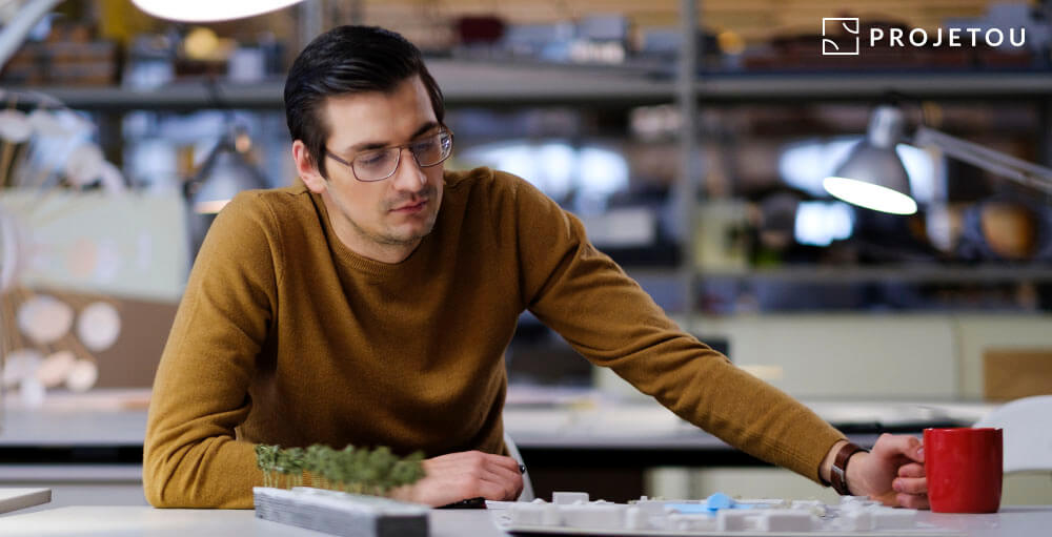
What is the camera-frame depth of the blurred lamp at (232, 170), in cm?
399.0
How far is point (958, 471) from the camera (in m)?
2.299
